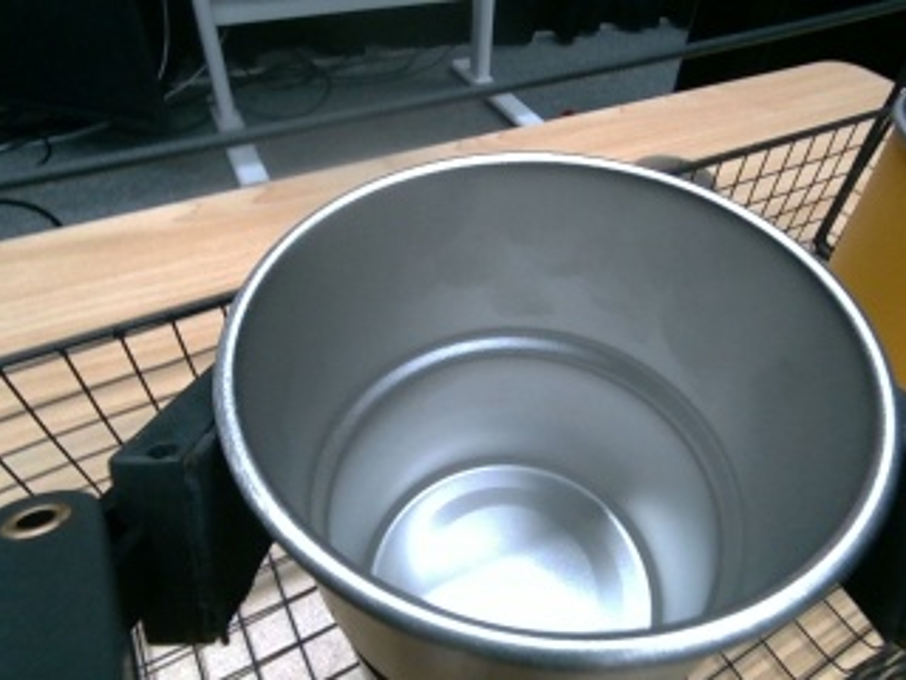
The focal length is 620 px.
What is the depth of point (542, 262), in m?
0.098
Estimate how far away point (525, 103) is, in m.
1.724
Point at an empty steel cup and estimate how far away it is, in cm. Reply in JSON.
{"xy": [545, 437], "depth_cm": 11.8}
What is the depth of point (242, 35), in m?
1.810
